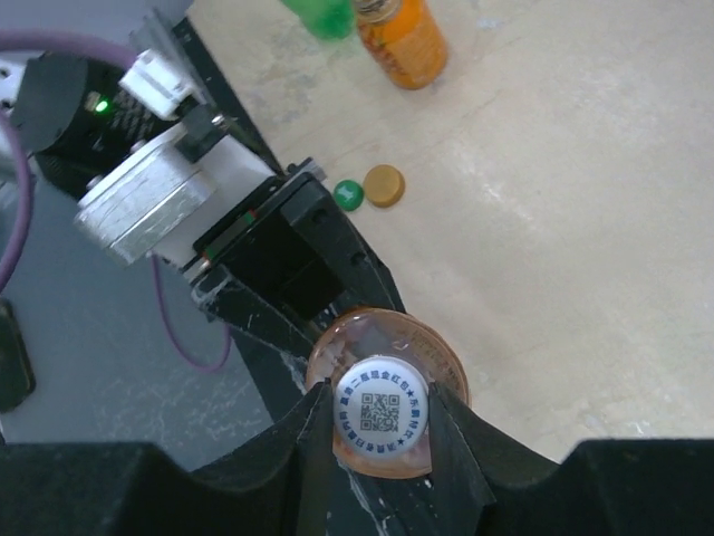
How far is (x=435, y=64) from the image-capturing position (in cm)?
44.9

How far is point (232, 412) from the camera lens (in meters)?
0.516

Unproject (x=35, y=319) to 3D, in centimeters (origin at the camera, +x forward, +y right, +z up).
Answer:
(68.9, -44.1, -7.2)

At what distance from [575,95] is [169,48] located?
1.667 feet

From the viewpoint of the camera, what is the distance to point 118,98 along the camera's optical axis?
23.0 cm

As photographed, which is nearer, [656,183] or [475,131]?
[656,183]

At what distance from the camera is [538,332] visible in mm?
393

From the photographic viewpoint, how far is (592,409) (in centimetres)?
36.7

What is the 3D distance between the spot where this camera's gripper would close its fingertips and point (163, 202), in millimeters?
96

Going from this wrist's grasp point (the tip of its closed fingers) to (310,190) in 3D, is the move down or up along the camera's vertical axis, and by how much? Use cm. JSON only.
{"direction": "up", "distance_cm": 7.2}

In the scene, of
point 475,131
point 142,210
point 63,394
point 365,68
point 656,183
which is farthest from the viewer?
point 63,394

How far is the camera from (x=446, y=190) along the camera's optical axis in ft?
1.465

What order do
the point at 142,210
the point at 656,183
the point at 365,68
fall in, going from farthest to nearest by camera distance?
the point at 365,68, the point at 656,183, the point at 142,210

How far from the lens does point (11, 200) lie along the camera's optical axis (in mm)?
745

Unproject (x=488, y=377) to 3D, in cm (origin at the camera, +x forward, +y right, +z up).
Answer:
(40.7, 11.3, -9.4)

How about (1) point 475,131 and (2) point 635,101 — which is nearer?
(2) point 635,101

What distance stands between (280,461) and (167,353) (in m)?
0.536

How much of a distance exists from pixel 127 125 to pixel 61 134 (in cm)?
2.7

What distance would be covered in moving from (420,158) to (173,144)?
0.324 metres

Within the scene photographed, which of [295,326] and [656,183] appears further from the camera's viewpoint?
[656,183]

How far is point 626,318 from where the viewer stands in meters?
0.364

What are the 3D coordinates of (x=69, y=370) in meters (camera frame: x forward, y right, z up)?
(0.643, -0.369, -0.132)

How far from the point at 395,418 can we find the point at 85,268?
2.102ft

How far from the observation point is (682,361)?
343mm

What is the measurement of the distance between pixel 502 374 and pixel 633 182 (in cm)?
18.9

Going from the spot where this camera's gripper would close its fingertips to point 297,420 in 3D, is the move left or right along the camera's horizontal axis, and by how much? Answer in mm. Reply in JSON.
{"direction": "left", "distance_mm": 20}

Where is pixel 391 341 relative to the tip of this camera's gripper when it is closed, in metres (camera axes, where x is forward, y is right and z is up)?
(0.041, 0.006, 0.010)
